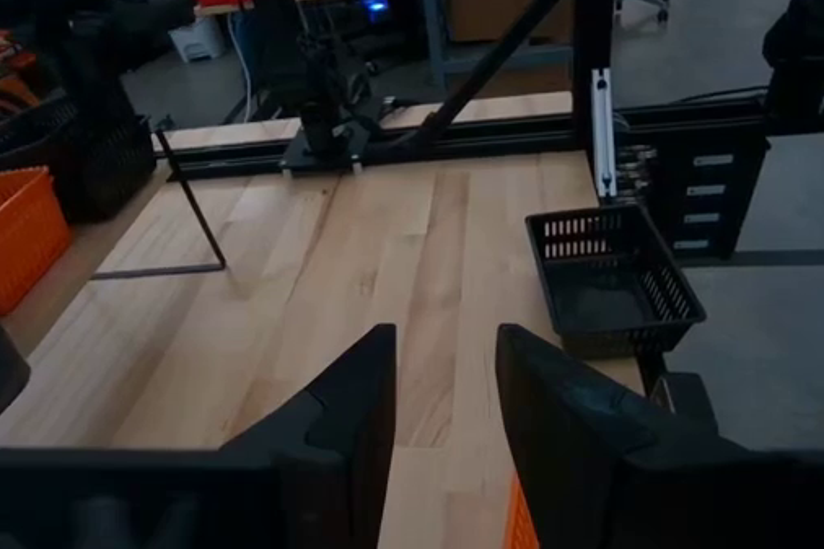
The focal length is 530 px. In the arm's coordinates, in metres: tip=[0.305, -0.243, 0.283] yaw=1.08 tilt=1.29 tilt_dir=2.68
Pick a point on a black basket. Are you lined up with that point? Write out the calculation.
Black basket: at (626, 310)
Going straight down, the gripper lands: below the image
Gap right in the image: about 0.173 m
Gap up in the image: about 0.295 m
Image right, in the arm's axes = (cos(yaw), sin(yaw)) = (cos(1.08), sin(1.08)) = (0.471, 0.882)
Image up, in the arm's axes = (-sin(yaw), cos(yaw)) = (-0.882, 0.471)
Move = gap right * image right + gap up * image up = 0.173 * (0.471, 0.882) + 0.295 * (-0.882, 0.471) = (-0.179, 0.292) m
Goal = tip + move = (0.305, -0.243) + (-0.179, 0.292) = (0.126, 0.049) m
Distance to move = sqrt((-0.179)^2 + 0.292^2) = 0.342 m
Lined up (within 0.02 m)? 0.342 >= 0.02, so no
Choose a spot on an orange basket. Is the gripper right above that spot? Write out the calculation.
Orange basket: at (0, 220)
Going straight down, the gripper lands: below the image
Gap right in the image: about -0.308 m
Gap up in the image: about 0.241 m
Image right, in the arm's axes = (cos(yaw), sin(yaw)) = (cos(1.08), sin(1.08)) = (0.471, 0.882)
Image up, in the arm's axes = (-sin(yaw), cos(yaw)) = (-0.882, 0.471)
Move = gap right * image right + gap up * image up = -0.308 * (0.471, 0.882) + 0.241 * (-0.882, 0.471) = (-0.358, -0.158) m
Goal = tip + move = (0.305, -0.243) + (-0.358, -0.158) = (-0.053, -0.401) m
Distance to move = sqrt((-0.358)^2 + (-0.158)^2) = 0.391 m
Lined up (within 0.02 m)? 0.391 >= 0.02, so no
